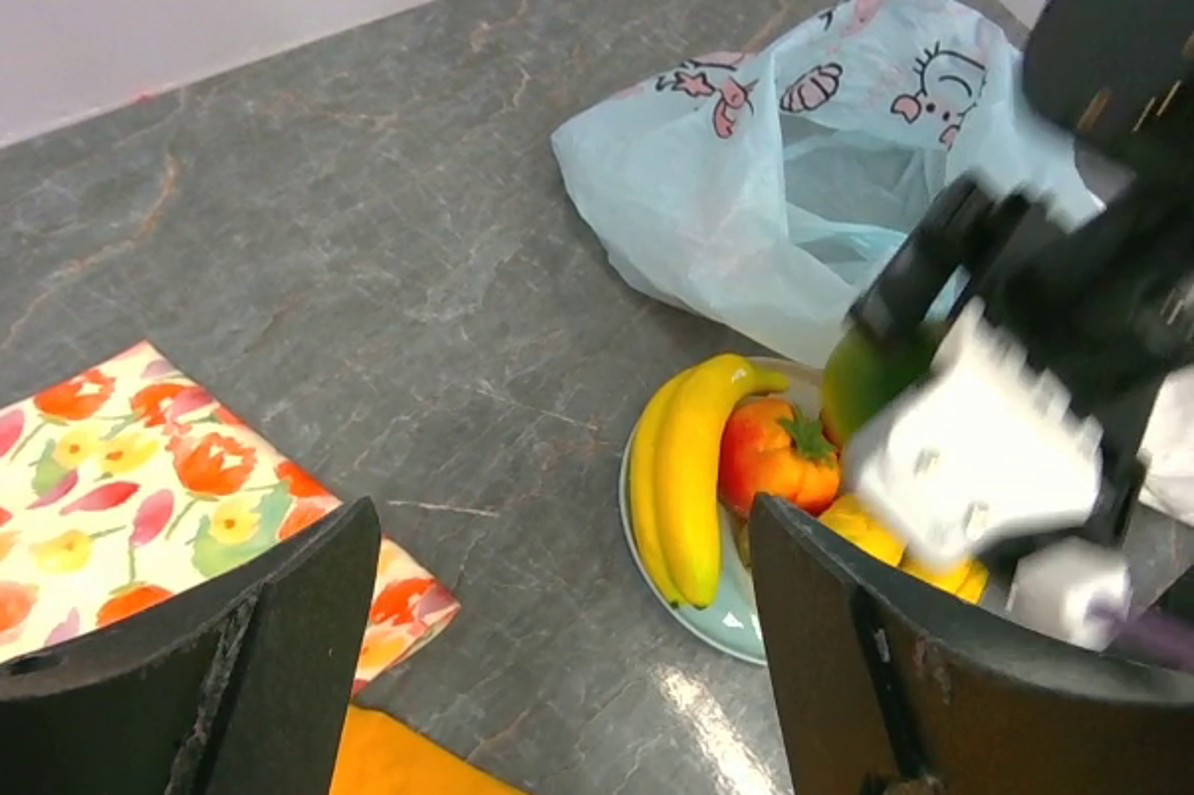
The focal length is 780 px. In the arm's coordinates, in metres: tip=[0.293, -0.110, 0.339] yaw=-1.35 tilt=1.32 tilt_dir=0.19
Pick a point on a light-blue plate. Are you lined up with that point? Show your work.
Light-blue plate: at (728, 625)
Spot straight below the gripper: (508, 692)
Offset right in the picture ≈ 0.133 m
Offset up in the picture ≈ 0.038 m
Picture right, in the arm's axes = (cos(yaw), sin(yaw)) = (cos(-1.35), sin(-1.35)) = (0.219, -0.976)
Picture up, in the arm's axes = (-sin(yaw), cos(yaw)) = (0.976, 0.219)
Move = offset right * picture right + offset up * picture up = 0.133 * (0.219, -0.976) + 0.038 * (0.976, 0.219) = (0.066, -0.121) m
Goal = tip + move = (0.293, -0.110) + (0.066, -0.121) = (0.359, -0.231) m
Length of the move = sqrt(0.066^2 + (-0.121)^2) = 0.138 m
Lined up (within 0.02 m)? 0.138 >= 0.02, so no
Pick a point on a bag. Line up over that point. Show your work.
Bag: at (746, 187)
Spot straight below the gripper: (508, 692)
Offset right in the picture ≈ 0.126 m
Offset up in the picture ≈ 0.264 m
Picture right, in the arm's axes = (cos(yaw), sin(yaw)) = (cos(-1.35), sin(-1.35)) = (0.219, -0.976)
Picture up, in the arm's axes = (-sin(yaw), cos(yaw)) = (0.976, 0.219)
Move = offset right * picture right + offset up * picture up = 0.126 * (0.219, -0.976) + 0.264 * (0.976, 0.219) = (0.285, -0.065) m
Goal = tip + move = (0.293, -0.110) + (0.285, -0.065) = (0.578, -0.175) m
Length of the move = sqrt(0.285^2 + (-0.065)^2) = 0.292 m
Lined up before moving (within 0.02 m)? 0.292 >= 0.02, so no
